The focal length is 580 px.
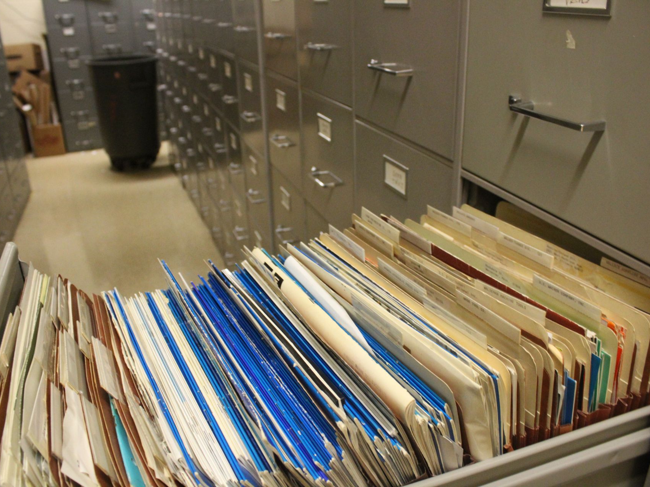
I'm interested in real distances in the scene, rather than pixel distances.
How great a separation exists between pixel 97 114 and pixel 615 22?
533cm

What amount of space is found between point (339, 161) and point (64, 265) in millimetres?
2469

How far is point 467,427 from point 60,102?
239 inches

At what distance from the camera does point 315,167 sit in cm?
182

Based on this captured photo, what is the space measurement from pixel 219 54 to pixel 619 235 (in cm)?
252

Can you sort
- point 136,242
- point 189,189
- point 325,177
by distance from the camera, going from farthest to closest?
point 189,189 > point 136,242 > point 325,177

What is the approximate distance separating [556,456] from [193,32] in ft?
11.0

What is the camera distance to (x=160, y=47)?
497cm

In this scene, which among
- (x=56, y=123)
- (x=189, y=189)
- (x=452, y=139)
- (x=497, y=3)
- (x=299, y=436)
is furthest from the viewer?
(x=56, y=123)

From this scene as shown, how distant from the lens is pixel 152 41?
19.3 ft

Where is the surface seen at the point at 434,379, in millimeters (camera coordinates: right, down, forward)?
(113, 141, 603)

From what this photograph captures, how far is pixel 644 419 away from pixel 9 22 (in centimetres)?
669

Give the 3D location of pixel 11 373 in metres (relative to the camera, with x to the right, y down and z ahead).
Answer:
(-0.35, 0.15, 0.65)

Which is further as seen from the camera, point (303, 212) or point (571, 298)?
point (303, 212)

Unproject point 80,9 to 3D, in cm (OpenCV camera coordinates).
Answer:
(-237, -227, 559)

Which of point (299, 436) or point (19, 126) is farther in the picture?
point (19, 126)

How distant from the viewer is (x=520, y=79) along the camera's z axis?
0.86 meters

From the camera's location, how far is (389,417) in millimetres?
589

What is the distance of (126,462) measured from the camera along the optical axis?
573mm

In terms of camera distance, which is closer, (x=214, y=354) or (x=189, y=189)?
(x=214, y=354)

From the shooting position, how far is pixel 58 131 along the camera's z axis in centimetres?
571

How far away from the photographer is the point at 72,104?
579 cm

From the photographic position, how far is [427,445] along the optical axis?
582mm
